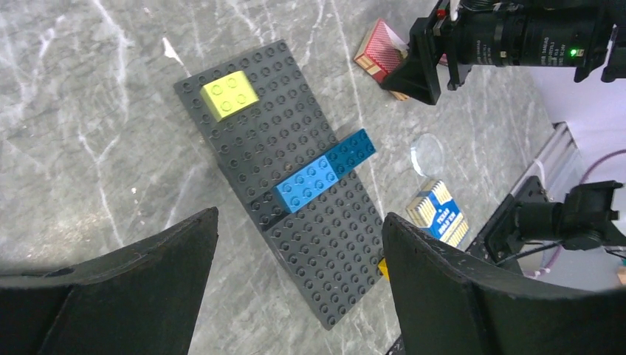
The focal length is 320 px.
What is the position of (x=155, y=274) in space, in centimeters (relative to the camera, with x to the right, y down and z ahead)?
(-4.5, 2.7, 9.0)

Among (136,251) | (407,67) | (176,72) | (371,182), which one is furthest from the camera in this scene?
(371,182)

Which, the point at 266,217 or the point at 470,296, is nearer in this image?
the point at 470,296

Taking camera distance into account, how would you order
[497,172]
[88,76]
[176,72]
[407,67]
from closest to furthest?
[88,76] < [176,72] < [407,67] < [497,172]

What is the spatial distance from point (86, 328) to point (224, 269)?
0.255 metres

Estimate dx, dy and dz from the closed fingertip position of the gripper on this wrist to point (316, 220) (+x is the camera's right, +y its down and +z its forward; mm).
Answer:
(10, 26, 187)

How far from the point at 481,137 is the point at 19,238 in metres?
0.593

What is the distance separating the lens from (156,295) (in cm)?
9.1

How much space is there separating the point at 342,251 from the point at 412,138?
0.661 feet

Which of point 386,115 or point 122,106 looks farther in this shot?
point 386,115

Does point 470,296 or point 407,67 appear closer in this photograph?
point 470,296

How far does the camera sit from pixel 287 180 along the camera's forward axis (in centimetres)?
31.8

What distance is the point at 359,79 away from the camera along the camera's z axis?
41.4 cm

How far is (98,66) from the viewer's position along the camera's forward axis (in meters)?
0.274

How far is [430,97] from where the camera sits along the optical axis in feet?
1.231

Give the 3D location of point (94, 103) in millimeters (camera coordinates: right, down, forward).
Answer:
(-186, -65, 270)

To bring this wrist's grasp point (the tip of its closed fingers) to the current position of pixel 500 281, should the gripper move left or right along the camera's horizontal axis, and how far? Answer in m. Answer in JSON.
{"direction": "right", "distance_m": 0.049}

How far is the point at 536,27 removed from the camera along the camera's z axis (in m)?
0.279

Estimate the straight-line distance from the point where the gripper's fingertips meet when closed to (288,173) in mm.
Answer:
183

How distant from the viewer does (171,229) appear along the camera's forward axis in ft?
0.373

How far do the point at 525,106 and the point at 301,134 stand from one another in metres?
0.508

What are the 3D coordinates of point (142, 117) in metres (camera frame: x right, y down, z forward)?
(-0.153, -0.056, 0.287)

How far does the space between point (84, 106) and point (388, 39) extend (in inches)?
13.81

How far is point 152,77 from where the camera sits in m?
0.294

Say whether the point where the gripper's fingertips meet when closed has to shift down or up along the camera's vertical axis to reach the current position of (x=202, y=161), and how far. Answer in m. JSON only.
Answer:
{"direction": "up", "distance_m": 0.035}

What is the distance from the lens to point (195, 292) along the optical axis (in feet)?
0.400
